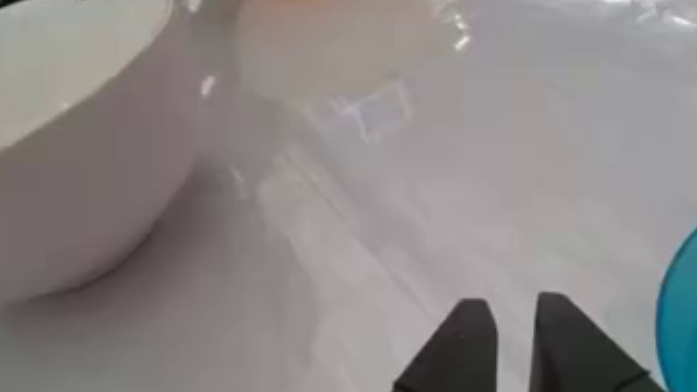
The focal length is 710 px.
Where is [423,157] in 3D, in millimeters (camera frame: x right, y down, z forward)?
(37, -19, 345)

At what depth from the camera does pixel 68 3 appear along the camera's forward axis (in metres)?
0.39

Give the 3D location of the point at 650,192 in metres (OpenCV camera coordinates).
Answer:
(0.122, -0.001, 0.276)

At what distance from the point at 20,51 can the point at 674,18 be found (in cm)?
35.8

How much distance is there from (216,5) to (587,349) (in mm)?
584

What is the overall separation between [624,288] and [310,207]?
154 mm

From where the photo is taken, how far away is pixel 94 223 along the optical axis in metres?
0.29

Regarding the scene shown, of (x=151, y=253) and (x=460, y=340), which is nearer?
(x=460, y=340)

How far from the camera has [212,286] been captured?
12.42 inches

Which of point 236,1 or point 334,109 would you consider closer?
point 334,109

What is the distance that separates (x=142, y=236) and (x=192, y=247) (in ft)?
0.08

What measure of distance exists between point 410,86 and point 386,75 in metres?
0.02

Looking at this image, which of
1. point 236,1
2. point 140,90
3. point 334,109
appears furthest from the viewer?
point 236,1

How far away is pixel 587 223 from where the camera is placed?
27.4 centimetres

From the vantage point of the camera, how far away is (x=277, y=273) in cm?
30.9

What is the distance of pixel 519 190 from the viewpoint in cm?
30.3

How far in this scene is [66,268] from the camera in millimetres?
307

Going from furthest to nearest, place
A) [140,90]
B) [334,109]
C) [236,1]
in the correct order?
1. [236,1]
2. [334,109]
3. [140,90]

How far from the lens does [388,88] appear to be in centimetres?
41.5

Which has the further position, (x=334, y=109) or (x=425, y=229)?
(x=334, y=109)

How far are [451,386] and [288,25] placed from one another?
1.596 ft

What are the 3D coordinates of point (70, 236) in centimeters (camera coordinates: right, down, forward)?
(-11.0, 1.6, 28.8)

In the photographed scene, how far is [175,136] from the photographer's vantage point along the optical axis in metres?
0.31
